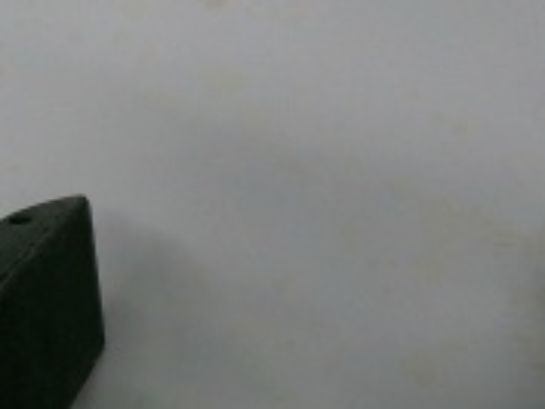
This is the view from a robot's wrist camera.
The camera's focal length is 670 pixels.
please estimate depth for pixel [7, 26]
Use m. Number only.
0.135
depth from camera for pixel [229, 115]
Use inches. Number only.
4.9
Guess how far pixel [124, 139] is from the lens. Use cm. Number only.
12.2
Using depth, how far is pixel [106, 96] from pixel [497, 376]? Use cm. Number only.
8.4
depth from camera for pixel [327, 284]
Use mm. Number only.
108
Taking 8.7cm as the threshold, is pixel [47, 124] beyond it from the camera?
yes
